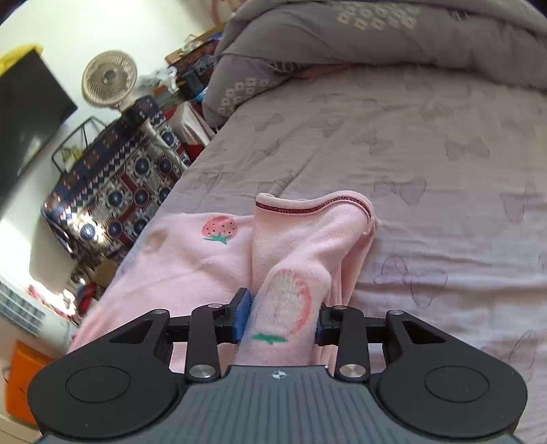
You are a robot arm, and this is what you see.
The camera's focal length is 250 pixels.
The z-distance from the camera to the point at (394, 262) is 7.0 inches.
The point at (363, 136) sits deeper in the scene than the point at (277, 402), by 9.3 inches.
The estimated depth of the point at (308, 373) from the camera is 2.3 inches.
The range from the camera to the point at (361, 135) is 11.3 inches.
